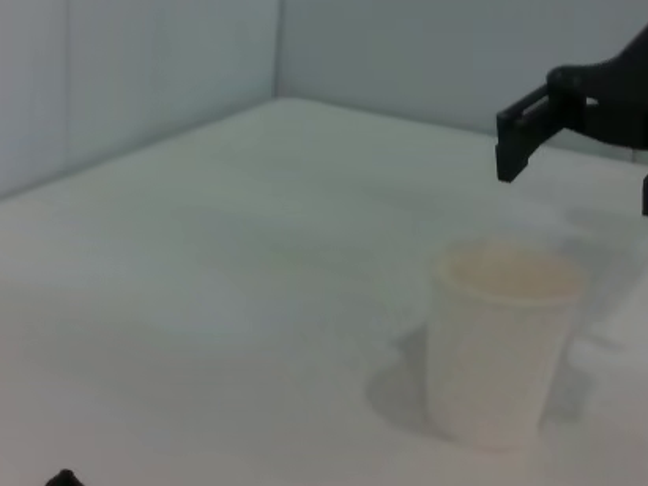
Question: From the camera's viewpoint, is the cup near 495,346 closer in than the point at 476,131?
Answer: yes

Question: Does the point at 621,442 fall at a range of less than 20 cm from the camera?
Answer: no

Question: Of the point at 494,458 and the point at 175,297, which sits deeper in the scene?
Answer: the point at 175,297

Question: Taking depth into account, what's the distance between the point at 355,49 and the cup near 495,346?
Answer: 64.9 cm

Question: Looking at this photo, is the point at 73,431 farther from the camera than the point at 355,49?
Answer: no

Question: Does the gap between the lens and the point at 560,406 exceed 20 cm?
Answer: yes

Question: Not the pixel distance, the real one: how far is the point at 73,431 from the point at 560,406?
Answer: 24.1 cm

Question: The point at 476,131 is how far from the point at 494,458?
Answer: 60.6 cm

